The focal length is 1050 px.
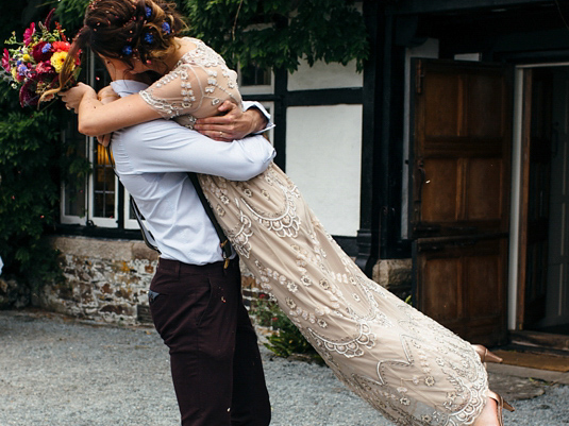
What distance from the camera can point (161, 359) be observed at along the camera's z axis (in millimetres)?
7959

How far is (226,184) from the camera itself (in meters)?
3.09

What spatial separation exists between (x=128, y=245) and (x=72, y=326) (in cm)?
90

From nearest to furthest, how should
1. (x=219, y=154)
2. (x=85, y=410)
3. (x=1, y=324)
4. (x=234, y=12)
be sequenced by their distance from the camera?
(x=219, y=154) → (x=85, y=410) → (x=234, y=12) → (x=1, y=324)

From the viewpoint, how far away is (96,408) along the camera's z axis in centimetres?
630

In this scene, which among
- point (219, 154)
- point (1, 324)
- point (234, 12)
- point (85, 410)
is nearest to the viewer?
point (219, 154)

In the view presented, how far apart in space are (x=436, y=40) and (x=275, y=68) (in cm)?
137

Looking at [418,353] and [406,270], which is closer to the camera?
[418,353]

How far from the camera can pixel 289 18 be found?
796cm

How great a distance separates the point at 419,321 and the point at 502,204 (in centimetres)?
547

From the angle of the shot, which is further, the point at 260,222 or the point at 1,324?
the point at 1,324

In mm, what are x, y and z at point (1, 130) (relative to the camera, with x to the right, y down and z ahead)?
(-2547, -747, 9315)

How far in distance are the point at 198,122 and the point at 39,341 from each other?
600cm

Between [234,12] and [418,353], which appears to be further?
[234,12]

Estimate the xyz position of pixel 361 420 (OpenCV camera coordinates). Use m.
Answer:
(0.44, 1.21, 6.07)

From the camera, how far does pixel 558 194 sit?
935cm

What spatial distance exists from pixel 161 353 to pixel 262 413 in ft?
16.1

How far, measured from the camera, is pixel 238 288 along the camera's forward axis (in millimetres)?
3327

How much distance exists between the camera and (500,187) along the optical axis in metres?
8.52

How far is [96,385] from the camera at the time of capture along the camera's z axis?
6986 millimetres

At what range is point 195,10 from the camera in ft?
25.4

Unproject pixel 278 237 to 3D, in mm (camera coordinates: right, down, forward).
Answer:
(-20, 73, 3092)

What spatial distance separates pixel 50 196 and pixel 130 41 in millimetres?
7133
